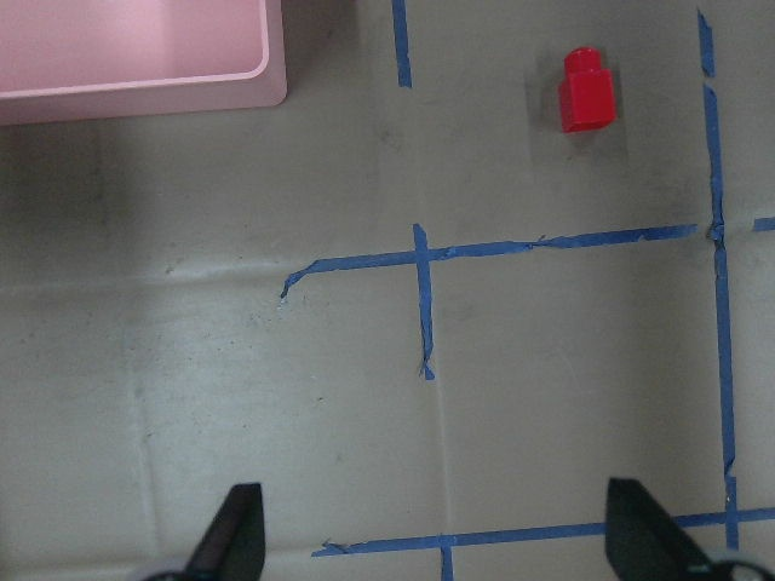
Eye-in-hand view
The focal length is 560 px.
I'm curious how long the red block is. No need to be exact.
Answer:
60 mm
